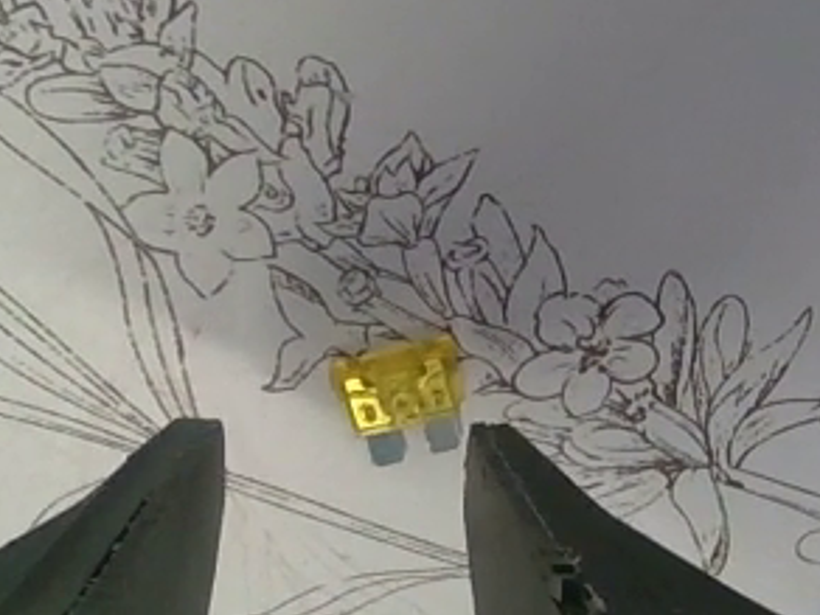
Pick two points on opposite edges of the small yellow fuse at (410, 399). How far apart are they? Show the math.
True size ≈ 1.7 cm
Edge pixels: (348, 413), (461, 388)
Size in pixels = √((461 − 348)² + (413 − 388)²) = 116 px
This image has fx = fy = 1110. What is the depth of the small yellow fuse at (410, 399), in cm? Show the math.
Depth = focal length × true size / size in pixels = 1110 × 1.7 / 116 = 16.3 cm
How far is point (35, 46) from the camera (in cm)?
14.7
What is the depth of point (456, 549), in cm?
18.1
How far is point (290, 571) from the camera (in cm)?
18.2
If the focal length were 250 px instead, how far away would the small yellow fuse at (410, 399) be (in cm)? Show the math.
Depth = focal length × true size / size in pixels = 250 × 1.7 / 116 = 3.7 cm
